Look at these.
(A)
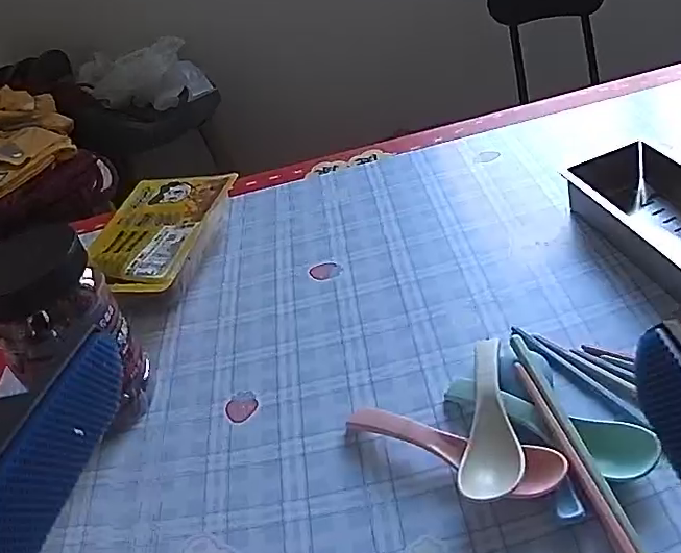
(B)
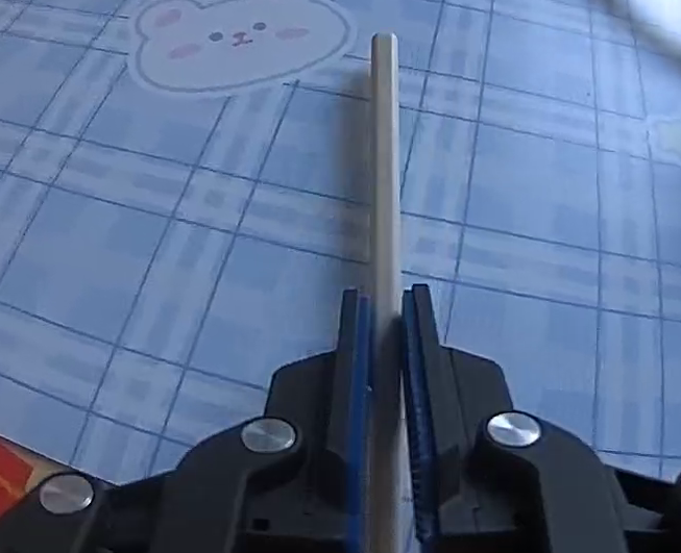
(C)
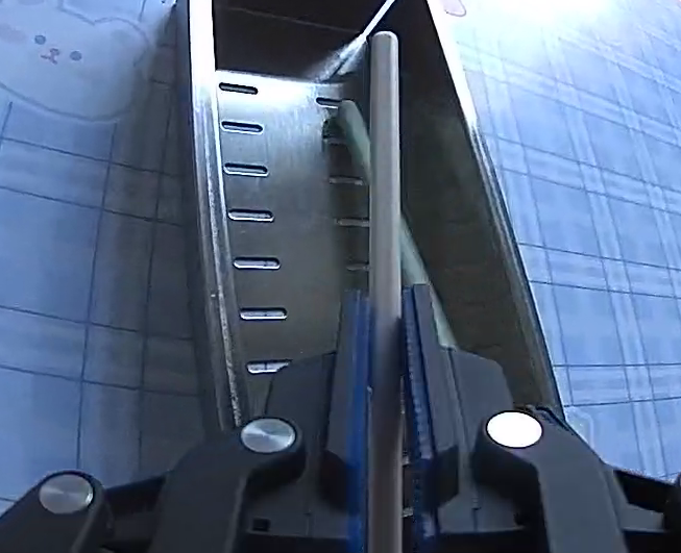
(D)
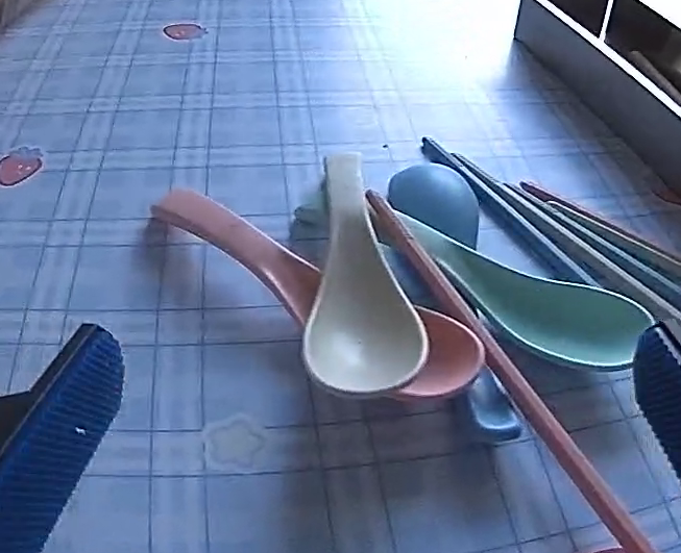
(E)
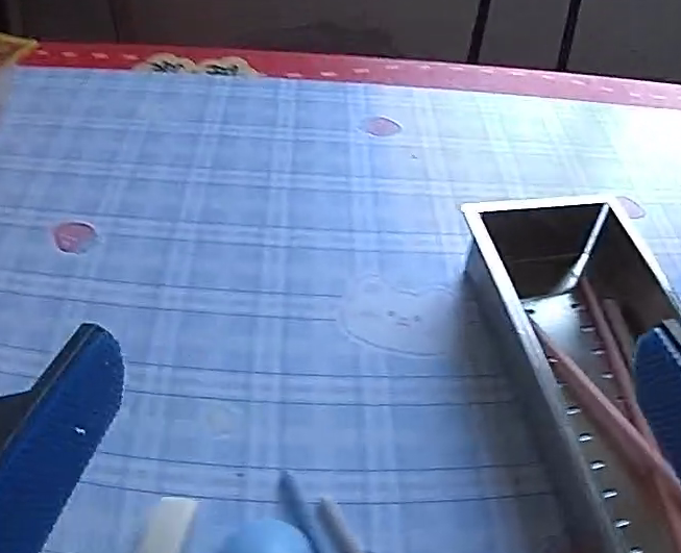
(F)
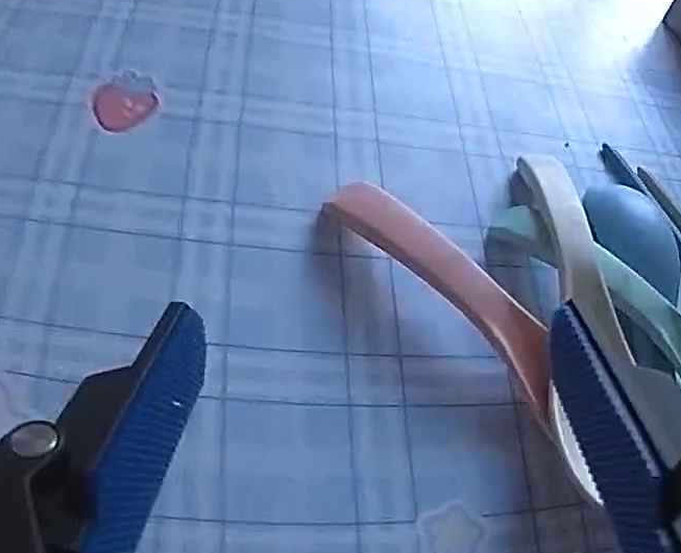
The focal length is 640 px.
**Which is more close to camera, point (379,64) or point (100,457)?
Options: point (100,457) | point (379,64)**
point (100,457)

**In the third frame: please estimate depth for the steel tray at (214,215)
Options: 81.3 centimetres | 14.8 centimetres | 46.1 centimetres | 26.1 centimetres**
14.8 centimetres

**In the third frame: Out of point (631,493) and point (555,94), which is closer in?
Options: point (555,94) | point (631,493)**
point (631,493)

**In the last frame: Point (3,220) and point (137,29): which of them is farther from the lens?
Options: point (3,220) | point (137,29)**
point (137,29)

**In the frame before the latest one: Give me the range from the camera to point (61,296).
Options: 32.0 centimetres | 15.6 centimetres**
32.0 centimetres

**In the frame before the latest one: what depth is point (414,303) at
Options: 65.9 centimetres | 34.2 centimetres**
34.2 centimetres

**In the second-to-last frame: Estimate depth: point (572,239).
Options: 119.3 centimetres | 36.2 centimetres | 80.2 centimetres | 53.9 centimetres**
36.2 centimetres

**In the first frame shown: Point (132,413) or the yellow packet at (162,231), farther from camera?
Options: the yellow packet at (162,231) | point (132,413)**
the yellow packet at (162,231)

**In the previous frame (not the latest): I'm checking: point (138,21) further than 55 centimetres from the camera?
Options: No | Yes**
Yes

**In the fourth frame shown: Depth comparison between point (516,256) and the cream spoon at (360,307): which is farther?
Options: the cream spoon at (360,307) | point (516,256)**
point (516,256)

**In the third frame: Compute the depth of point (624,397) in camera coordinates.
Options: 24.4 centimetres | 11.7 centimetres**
24.4 centimetres

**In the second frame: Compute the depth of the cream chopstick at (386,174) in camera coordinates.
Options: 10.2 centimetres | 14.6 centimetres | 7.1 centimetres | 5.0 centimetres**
14.6 centimetres

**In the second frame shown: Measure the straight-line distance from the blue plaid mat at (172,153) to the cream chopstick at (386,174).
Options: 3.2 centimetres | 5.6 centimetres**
5.6 centimetres

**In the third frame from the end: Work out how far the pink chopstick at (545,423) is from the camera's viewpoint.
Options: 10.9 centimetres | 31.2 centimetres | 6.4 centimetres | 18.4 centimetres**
18.4 centimetres

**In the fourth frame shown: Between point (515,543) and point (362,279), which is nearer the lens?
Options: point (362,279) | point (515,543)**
point (515,543)

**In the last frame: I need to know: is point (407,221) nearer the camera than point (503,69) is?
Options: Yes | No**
Yes

